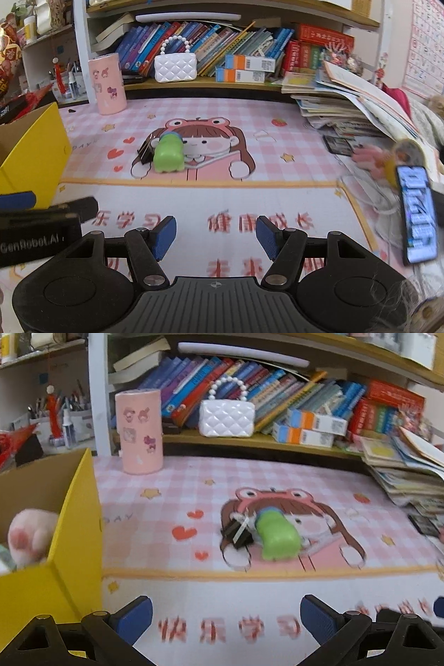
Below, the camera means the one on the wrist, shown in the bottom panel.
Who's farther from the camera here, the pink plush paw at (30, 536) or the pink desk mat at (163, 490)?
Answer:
The pink desk mat
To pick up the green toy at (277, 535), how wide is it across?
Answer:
Approx. 4.7 centimeters
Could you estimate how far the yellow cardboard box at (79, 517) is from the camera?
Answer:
Approx. 20.7 centimeters
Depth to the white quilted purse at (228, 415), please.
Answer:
Approx. 54.6 centimeters
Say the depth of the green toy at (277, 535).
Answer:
Approx. 30.4 centimeters
